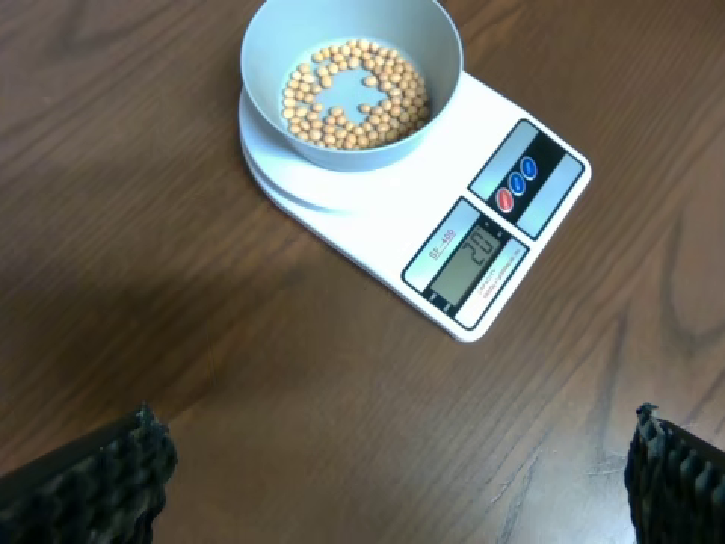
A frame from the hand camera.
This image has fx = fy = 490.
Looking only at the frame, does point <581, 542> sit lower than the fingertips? yes
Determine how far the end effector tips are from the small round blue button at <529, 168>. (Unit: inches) 10.4 in
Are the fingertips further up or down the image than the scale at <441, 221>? down
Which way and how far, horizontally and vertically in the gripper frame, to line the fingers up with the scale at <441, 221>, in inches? right: 1.0 in / down: 1.4 in
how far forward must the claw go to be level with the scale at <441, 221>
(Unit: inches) 8.7 in
